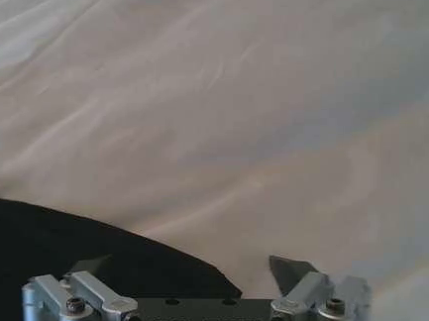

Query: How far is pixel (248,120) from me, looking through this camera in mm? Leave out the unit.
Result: 286
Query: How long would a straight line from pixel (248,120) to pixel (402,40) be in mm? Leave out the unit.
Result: 146
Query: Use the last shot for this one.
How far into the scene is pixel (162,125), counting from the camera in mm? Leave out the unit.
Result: 287
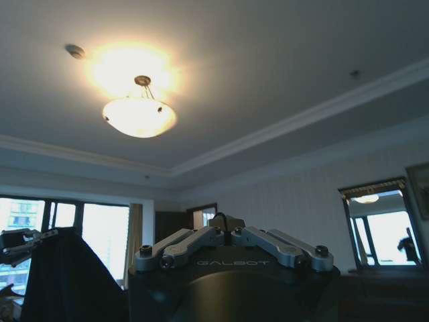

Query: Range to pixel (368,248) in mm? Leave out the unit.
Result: 2839
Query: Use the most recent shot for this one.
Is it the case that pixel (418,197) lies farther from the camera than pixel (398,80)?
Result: yep
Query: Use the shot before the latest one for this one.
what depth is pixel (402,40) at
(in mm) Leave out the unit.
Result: 327
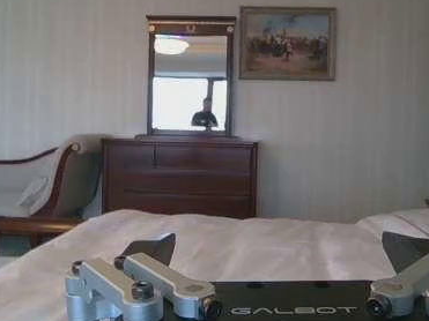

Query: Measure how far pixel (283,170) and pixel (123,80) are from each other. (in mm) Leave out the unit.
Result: 1511
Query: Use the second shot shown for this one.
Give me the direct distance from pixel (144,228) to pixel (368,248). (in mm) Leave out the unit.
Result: 3312
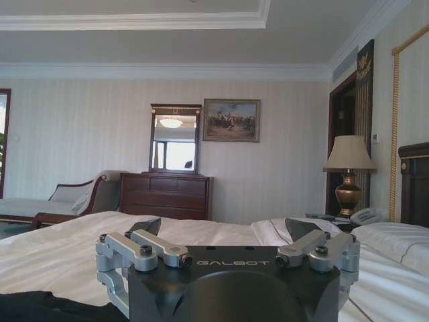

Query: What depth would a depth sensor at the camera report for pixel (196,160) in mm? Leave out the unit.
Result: 3651
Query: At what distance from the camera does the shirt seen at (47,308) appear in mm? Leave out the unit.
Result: 556
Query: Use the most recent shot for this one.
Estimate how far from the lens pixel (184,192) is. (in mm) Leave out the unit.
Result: 3222
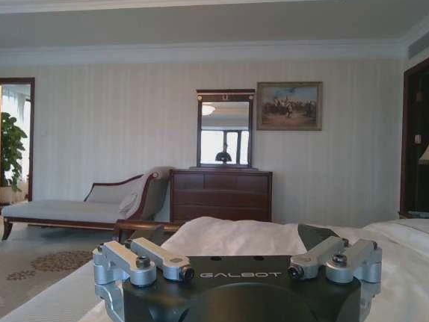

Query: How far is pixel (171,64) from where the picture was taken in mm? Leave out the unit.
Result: 3776
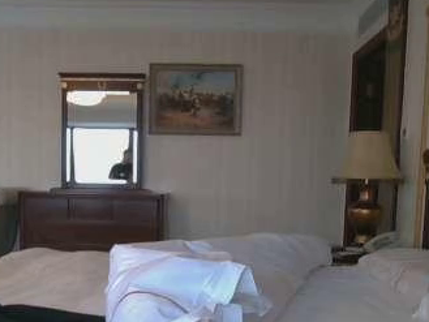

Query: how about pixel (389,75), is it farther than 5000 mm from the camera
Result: nope
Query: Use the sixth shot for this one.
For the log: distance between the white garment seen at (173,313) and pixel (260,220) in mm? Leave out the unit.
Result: 3581
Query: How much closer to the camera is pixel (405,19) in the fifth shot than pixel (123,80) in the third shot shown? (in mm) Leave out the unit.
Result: 795
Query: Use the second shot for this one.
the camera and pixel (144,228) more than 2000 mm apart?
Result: yep
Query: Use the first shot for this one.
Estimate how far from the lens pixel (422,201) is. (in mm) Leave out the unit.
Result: 243
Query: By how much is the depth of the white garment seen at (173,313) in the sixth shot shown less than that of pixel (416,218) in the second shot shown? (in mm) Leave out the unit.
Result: 1808
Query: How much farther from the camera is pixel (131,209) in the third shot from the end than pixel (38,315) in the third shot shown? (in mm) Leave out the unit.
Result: 2360
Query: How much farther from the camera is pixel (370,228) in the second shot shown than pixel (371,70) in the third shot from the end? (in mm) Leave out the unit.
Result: 461
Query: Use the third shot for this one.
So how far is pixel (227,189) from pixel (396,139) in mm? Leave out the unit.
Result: 1456
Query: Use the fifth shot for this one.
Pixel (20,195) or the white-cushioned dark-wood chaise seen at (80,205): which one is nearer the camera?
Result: white-cushioned dark-wood chaise seen at (80,205)
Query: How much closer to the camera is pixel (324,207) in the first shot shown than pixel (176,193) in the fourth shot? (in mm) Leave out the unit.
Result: 2986
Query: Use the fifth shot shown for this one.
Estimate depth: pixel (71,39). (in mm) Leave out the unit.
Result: 3611
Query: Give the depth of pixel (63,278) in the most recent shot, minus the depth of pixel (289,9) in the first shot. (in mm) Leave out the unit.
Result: 1453
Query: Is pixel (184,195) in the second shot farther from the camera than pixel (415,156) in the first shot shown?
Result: yep
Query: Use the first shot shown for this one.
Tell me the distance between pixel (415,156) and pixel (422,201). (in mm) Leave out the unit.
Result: 34
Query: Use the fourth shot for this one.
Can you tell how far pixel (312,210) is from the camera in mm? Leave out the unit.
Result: 3484
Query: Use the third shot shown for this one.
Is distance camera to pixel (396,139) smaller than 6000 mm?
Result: yep
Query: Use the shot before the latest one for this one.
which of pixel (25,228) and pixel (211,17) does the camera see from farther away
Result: pixel (25,228)
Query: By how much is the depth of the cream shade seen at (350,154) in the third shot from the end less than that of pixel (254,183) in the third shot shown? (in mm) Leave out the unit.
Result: 1122
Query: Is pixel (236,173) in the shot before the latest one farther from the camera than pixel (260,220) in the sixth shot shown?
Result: nope
